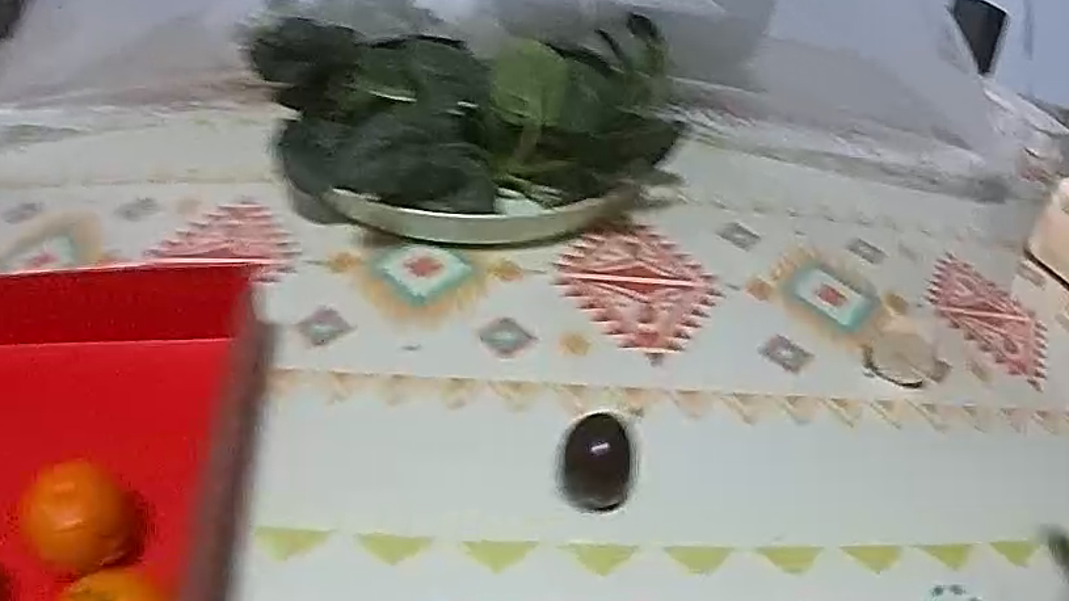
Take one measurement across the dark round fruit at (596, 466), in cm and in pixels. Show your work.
True span ≈ 3.0 cm
Edge pixels: (596, 412), (596, 509)
Span in the image = 509 - 412 = 97 px
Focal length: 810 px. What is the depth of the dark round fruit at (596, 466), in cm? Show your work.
Distance from the camera = focal length * true span / span in the image = 810 * 3.0 / 97 = 25.1 cm
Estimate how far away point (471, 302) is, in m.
0.324
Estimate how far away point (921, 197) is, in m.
0.443
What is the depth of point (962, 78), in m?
0.421
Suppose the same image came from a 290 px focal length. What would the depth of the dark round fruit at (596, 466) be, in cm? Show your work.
Distance from the camera = focal length * true span / span in the image = 290 * 3.0 / 97 = 9.0 cm
